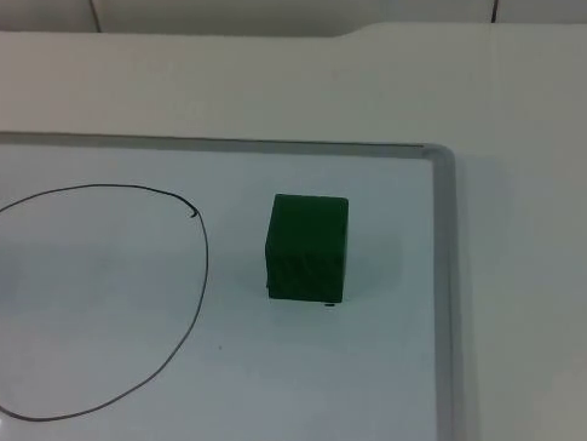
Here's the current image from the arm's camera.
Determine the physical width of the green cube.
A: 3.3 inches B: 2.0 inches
B
